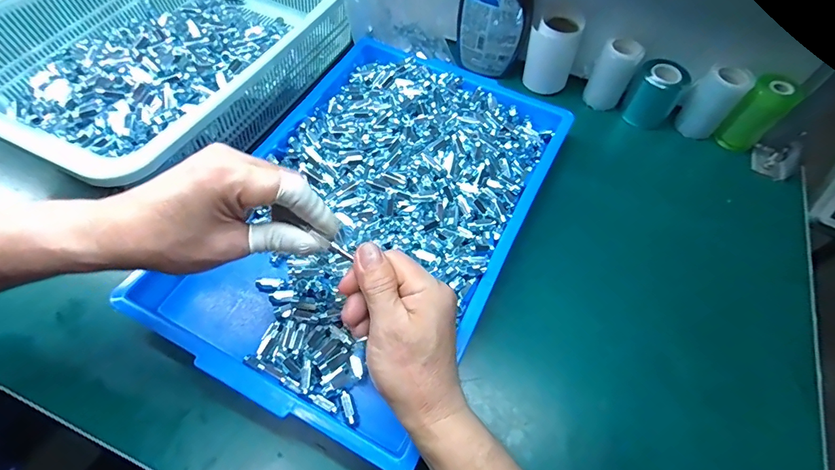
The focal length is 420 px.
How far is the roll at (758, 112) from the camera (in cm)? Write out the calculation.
Edges: (721, 147), (789, 79)
Real span: about 11.7 cm
Apparent span = sqrt((789 - 721)^2 + (147 - 79)^2) = 96 px
Distance from the camera = focal length * real span / apparent span = 420 * 11.7 / 96 = 51.2 cm
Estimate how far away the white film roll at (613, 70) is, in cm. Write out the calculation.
Edges: (630, 38), (592, 109)
Real span: about 10.2 cm
Apparent span = sqrt((630 - 592)^2 + (109 - 38)^2) = 81 px
Distance from the camera = focal length * real span / apparent span = 420 * 10.2 / 81 = 52.9 cm
